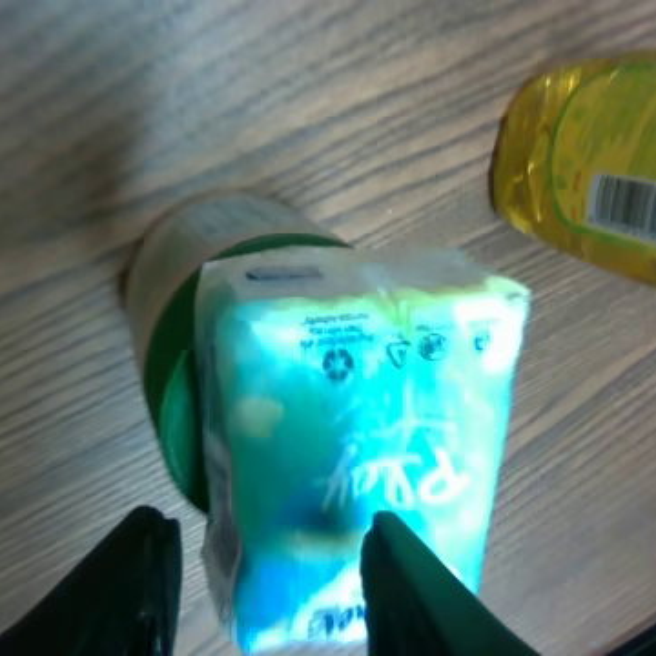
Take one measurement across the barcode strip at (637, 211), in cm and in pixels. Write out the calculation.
True size: about 1.4 cm
Edges: (634, 235), (643, 181)
Size in the image = sqrt((643 - 634)^2 + (235 - 181)^2) = 55 px
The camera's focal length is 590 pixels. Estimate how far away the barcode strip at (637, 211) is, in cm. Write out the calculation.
Distance from the camera = focal length * true size / size in the image = 590 * 1.4 / 55 = 15.0 cm
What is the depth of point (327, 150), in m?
0.190
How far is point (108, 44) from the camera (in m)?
0.162
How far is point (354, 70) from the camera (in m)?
0.183
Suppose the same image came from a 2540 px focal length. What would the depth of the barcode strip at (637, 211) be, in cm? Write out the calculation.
Distance from the camera = focal length * true size / size in the image = 2540 * 1.4 / 55 = 64.7 cm
